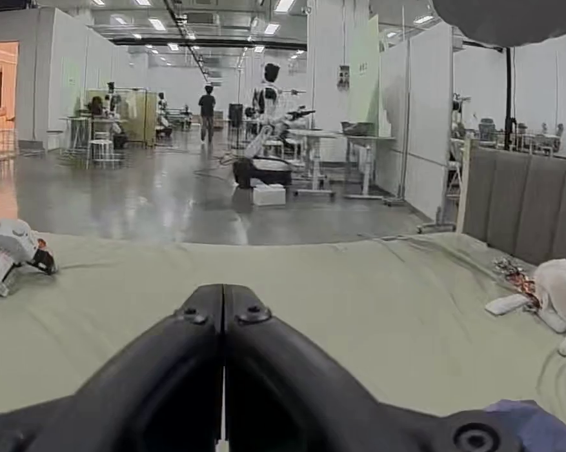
Between point (377, 51) and point (199, 32), the one that comes first in depth is point (377, 51).
The camera sees point (220, 20) at a depth of 6.93 m.
Point (118, 215) sits 3.13 m from the camera.
The range from the camera to point (226, 206) is 3.74 m.
From point (226, 206) to point (399, 151) it is 1.96 m.
The distance of point (377, 51) from point (199, 32) is about 4.73 m.
From the viewpoint of this photo, point (399, 151) is 3.88 m away.
Point (319, 189) is at a depth of 4.48 m.
